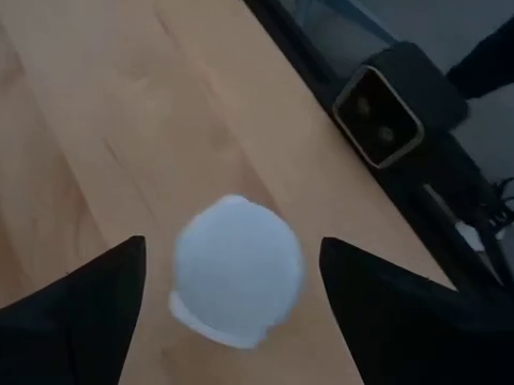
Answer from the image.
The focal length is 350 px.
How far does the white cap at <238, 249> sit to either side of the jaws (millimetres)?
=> 1 mm to the left
